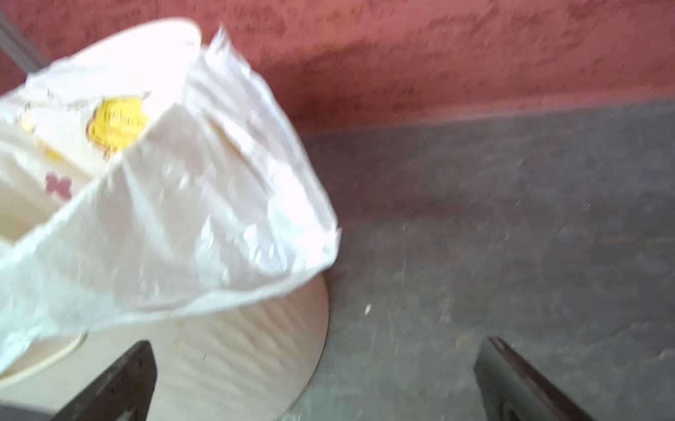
Prompt: I wonder if the surface at (52, 293) is further away from the camera than the surface at (553, 80).
Response: no

Prompt: Distance of the surface at (342, 36) from the lens in inches? Number only.
Response: 18.5

Prompt: please estimate depth for the surface at (390, 369)
Report lengths in inches. Number only.
Response: 13.7

